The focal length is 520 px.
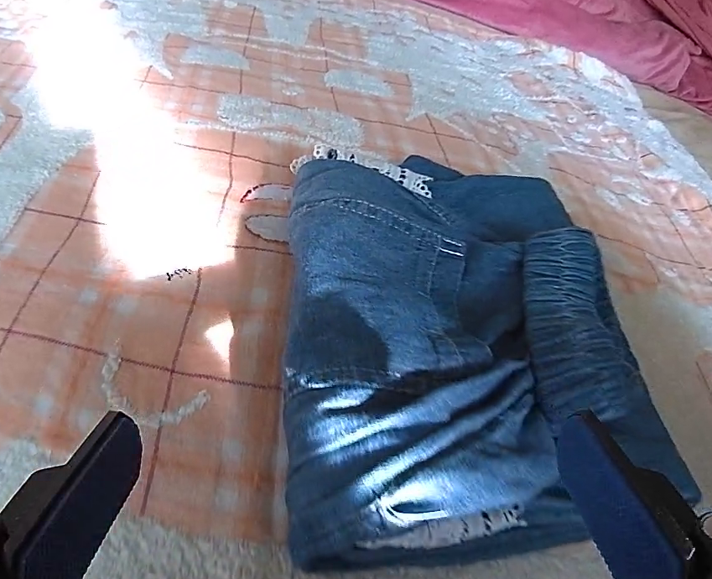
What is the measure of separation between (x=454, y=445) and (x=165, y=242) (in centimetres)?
17.4

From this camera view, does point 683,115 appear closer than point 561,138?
No

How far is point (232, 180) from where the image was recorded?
29.4cm

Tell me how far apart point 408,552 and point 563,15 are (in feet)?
2.738

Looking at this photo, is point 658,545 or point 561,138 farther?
point 561,138

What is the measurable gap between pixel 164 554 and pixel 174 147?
0.786 feet

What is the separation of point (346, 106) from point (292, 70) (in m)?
0.070

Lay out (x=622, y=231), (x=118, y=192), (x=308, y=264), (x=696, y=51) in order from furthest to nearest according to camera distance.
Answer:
(x=696, y=51) → (x=622, y=231) → (x=118, y=192) → (x=308, y=264)

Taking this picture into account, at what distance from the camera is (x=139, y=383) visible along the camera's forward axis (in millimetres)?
192

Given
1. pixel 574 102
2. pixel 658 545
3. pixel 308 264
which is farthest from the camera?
pixel 574 102

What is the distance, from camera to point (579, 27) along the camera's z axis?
0.712 m

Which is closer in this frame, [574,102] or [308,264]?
[308,264]

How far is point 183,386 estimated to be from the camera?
19.7 centimetres

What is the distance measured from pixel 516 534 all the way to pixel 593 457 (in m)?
0.102

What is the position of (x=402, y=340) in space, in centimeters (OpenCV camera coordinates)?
(1.7, 1.8, 18.1)

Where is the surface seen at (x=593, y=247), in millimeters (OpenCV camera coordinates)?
(109, -19, 218)

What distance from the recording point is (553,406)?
6.89 inches

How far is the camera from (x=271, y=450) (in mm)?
189

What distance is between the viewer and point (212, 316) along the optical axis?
225mm

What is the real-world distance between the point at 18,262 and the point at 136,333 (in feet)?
0.253

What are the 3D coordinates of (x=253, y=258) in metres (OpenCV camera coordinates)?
(-0.052, -0.016, 0.257)

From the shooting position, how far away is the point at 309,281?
20.0cm

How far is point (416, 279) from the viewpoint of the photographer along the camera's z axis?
0.227m
